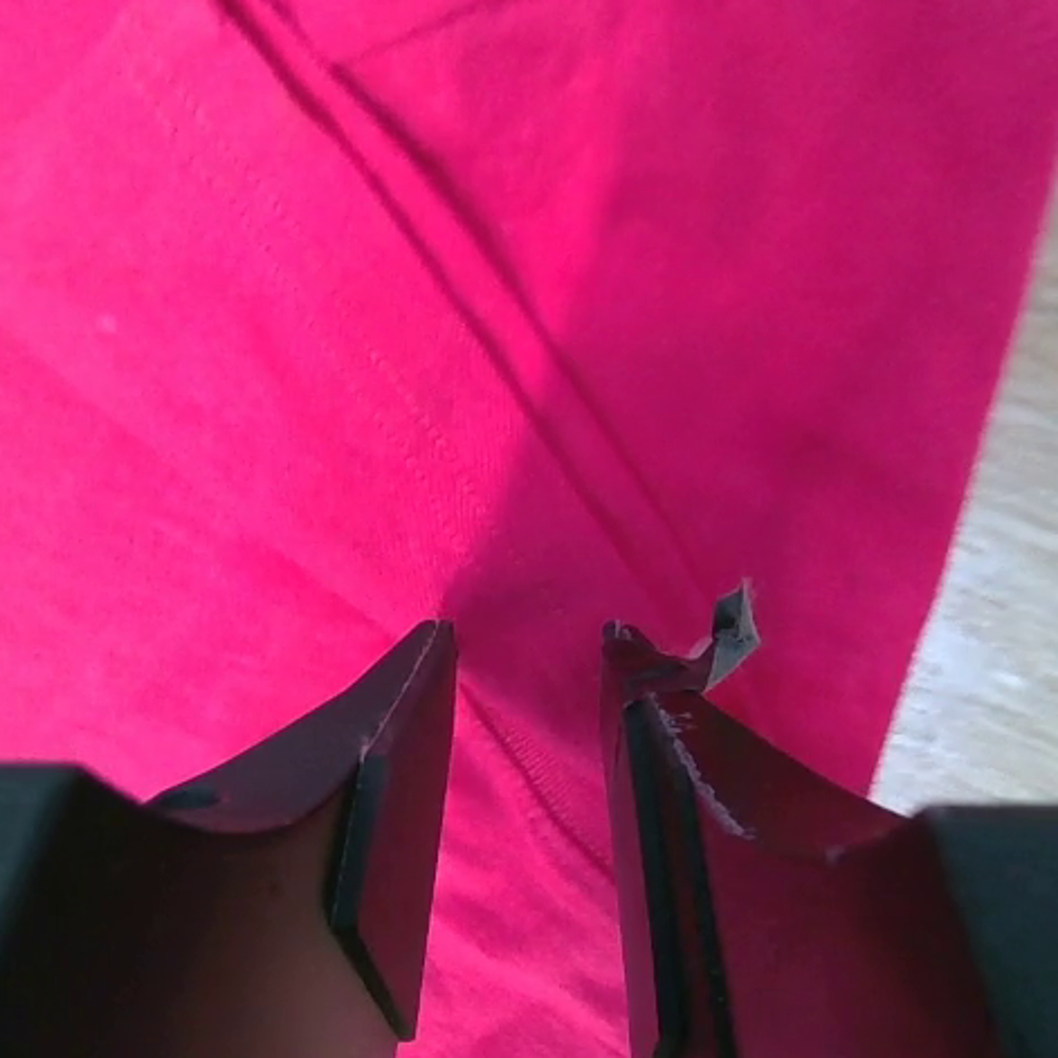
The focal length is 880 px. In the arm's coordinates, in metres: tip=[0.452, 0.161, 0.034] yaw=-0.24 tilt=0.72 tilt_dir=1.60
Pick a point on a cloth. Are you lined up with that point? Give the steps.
Cloth: at (270, 338)
Where the gripper would land if it went straight down: (542, 622)
Error right in the image ~ -0.046 m
Error up in the image ~ 0.050 m
Image right, in the arm's axes = (cos(yaw), sin(yaw)) = (cos(-0.24), sin(-0.24)) = (0.971, -0.238)
Image up, in the arm's axes = (-sin(yaw), cos(yaw)) = (0.238, 0.971)
Move = error right * image right + error up * image up = -0.046 * (0.971, -0.238) + 0.050 * (0.238, 0.971) = (-0.033, 0.059) m
Target = tip + move = (0.452, 0.161) + (-0.033, 0.059) = (0.419, 0.220) m
Length of the move = sqrt((-0.033)**2 + 0.059**2) = 0.068 m
Lined up (within 0.02 m)? 0.068 >= 0.02, so no
